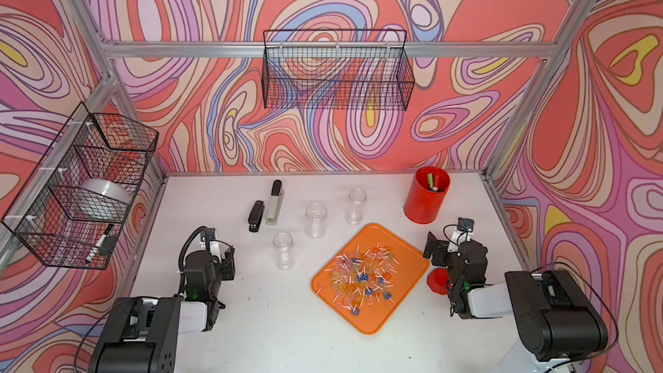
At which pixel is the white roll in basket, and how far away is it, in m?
(94, 198), 0.711 m
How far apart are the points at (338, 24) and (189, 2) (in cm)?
37.1
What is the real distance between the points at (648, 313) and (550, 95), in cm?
59.4
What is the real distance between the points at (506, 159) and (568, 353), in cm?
84.4
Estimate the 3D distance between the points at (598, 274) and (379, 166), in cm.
68.1
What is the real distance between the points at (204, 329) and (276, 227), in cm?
45.1
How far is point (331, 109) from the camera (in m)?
1.085
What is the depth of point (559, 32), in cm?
88.5
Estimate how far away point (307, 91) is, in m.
1.028
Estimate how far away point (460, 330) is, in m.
0.875
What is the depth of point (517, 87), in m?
1.019
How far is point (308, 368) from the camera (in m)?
0.828
